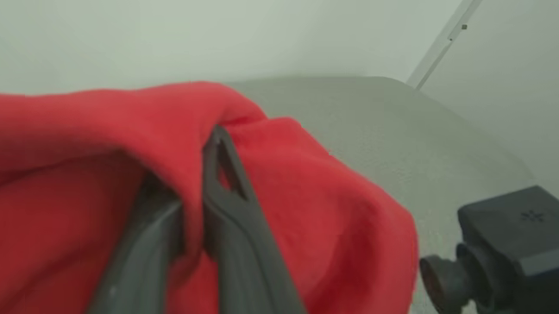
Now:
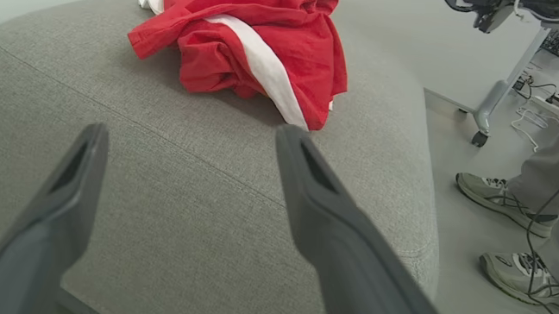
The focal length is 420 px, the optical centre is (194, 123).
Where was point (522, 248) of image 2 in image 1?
out of view
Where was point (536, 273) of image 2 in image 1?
out of view
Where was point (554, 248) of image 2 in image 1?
out of view
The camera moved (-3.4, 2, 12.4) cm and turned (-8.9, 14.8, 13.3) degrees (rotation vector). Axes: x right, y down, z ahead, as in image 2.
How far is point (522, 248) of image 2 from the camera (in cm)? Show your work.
In image 1: out of view, so can't triangulate
Depth by eye ≈ 113.5 cm
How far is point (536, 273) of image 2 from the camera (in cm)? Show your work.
In image 1: out of view, so can't triangulate
Depth by eye ≈ 93.3 cm
